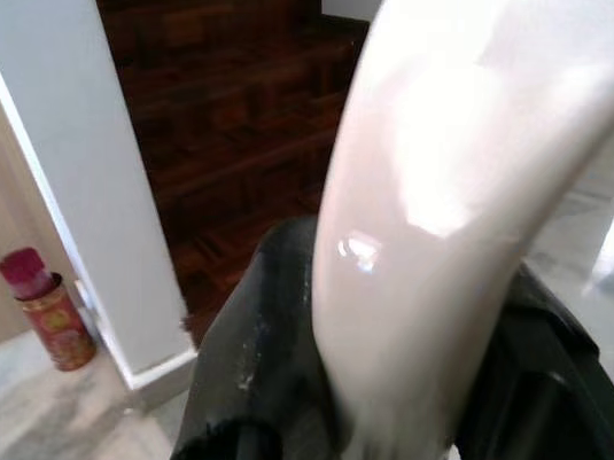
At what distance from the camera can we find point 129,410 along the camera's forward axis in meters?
0.968

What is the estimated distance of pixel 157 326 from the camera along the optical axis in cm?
88.7

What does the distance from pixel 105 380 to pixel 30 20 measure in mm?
769

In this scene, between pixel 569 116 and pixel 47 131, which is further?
pixel 47 131

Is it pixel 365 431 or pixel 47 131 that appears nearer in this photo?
pixel 365 431

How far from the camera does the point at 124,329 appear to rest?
2.775 ft

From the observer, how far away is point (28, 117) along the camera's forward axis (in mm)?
611

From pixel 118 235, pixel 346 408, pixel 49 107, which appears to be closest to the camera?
pixel 346 408

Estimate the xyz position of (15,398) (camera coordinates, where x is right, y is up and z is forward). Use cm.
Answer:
(-64.2, -37.1, 100.6)

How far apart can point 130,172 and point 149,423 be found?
529 millimetres

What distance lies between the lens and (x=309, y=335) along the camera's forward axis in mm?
61

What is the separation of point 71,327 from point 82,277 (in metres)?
0.243

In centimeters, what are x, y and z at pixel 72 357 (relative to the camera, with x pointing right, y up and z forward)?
(-53.3, -29.0, 104.3)

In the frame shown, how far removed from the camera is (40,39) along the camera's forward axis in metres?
0.577

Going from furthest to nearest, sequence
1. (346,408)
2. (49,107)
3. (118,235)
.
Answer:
1. (118,235)
2. (49,107)
3. (346,408)

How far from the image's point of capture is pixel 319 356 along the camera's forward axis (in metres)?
0.060

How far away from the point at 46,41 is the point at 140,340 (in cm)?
53.7

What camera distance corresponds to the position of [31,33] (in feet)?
1.866

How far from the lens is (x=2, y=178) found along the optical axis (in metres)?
0.989

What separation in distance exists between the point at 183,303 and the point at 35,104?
0.443 metres

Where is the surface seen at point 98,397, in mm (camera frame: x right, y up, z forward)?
(-454, -364, 997)

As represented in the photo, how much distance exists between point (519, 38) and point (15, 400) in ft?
4.005

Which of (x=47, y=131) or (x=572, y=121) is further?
(x=47, y=131)
